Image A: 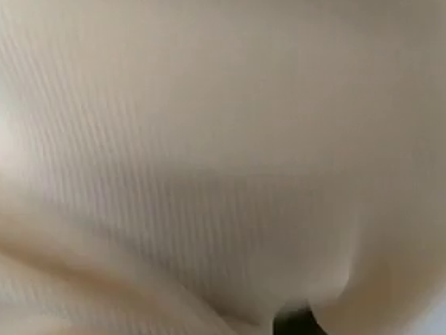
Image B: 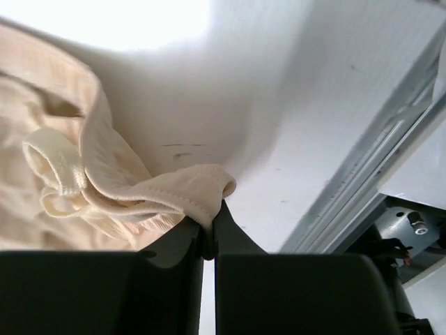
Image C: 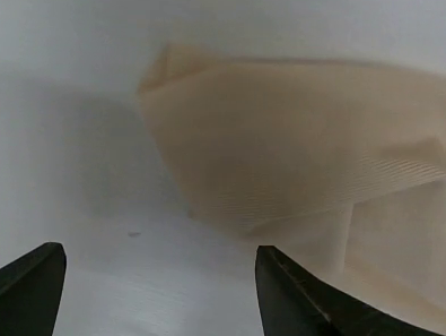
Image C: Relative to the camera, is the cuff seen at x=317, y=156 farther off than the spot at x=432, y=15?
Yes.

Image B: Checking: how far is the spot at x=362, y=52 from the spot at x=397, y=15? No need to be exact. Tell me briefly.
About 2 centimetres.

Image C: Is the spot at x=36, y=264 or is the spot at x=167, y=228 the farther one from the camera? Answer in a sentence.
It's the spot at x=167, y=228.

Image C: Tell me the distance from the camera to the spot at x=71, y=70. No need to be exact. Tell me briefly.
Roughly 16 centimetres from the viewpoint.

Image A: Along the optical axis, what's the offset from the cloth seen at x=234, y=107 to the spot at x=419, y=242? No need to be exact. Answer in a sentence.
The spot at x=419, y=242 sits 2 centimetres further back.

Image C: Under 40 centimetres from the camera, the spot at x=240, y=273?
Yes.

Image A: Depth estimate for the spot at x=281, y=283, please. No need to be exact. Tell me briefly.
Around 13 centimetres.

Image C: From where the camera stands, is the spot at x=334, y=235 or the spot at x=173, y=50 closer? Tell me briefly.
Going with the spot at x=173, y=50.

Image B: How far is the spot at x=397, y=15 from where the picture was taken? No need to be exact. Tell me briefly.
Around 15 centimetres.

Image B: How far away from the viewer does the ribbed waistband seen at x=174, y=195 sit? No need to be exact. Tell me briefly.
12 centimetres, roughly.

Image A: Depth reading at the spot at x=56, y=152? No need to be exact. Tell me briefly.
Close to 12 centimetres.

